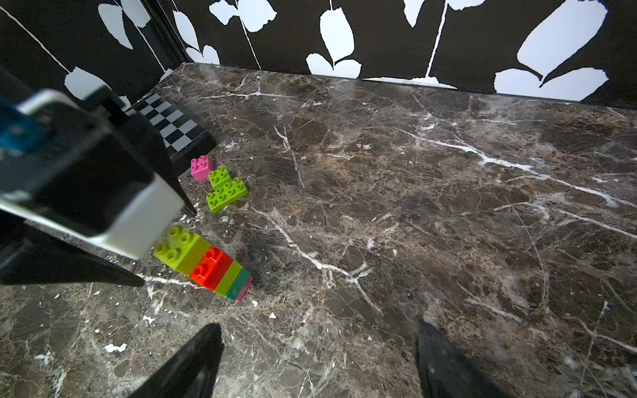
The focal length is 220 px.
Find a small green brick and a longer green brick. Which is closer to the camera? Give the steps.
Small green brick: pixel (226, 194), depth ~ 36.5 cm
Longer green brick: pixel (235, 268), depth ~ 22.9 cm
Comparison: 22.9 < 36.5
Answer: longer green brick
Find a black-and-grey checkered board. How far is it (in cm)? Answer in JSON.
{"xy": [177, 127], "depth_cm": 45.5}
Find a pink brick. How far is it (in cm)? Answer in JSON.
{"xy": [202, 166], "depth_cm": 39.2}
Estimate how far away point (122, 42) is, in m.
0.59
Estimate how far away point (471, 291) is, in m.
0.24
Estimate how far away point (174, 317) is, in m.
0.28
